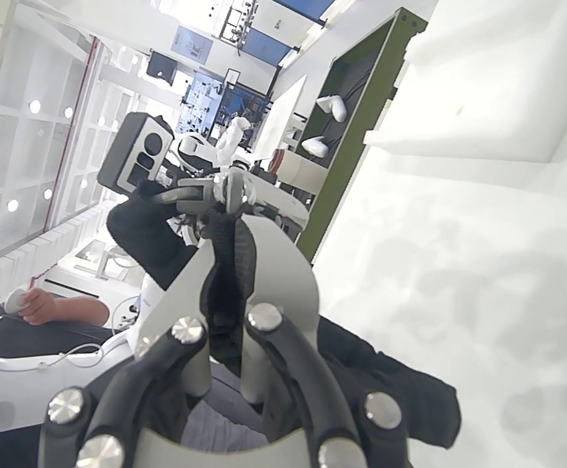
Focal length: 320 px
- measured depth of the spot at pixel (562, 180): 0.3 m.
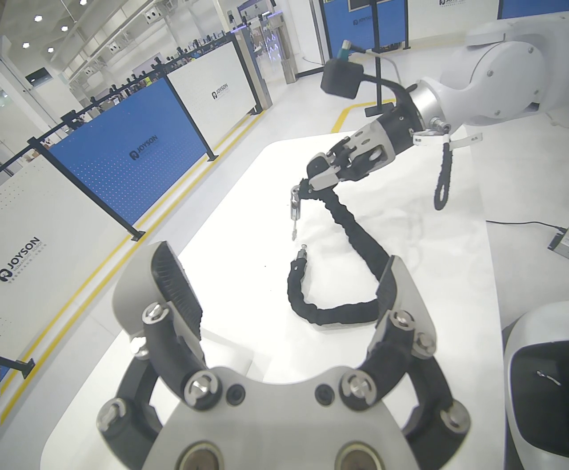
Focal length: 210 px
- measured depth of the spot at pixel (304, 87): 3.8 m.
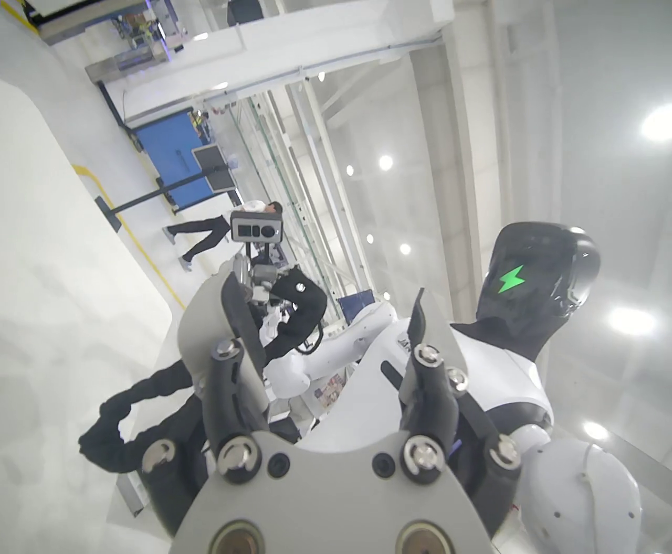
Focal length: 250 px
- measured depth of the spot at pixel (386, 86): 4.2 m.
